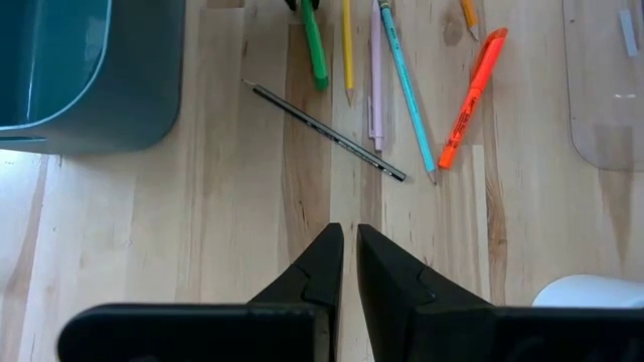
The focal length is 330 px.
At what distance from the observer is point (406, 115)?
29.0 centimetres

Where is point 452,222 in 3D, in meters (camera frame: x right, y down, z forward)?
(0.109, 0.033, 0.277)

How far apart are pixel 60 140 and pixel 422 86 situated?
294 millimetres

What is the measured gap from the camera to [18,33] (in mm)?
295

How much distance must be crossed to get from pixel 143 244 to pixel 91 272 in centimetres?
5.4

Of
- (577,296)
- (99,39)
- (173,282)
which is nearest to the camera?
(577,296)

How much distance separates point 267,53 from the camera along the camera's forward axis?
30.6cm

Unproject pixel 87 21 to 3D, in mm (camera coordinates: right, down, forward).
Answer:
(-231, -158, 314)

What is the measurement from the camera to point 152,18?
24.1 centimetres

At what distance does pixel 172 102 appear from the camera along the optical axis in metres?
0.292

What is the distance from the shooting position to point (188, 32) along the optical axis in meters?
0.313

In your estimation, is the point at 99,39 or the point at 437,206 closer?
the point at 437,206

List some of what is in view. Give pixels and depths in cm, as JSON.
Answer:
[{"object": "dark pencil", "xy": [322, 131], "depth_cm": 29.0}]

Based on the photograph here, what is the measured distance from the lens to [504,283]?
0.269 m

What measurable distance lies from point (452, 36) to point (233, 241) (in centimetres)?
27.1

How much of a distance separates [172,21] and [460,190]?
29.0cm

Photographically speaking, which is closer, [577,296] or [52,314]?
[577,296]

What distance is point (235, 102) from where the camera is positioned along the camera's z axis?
0.301m
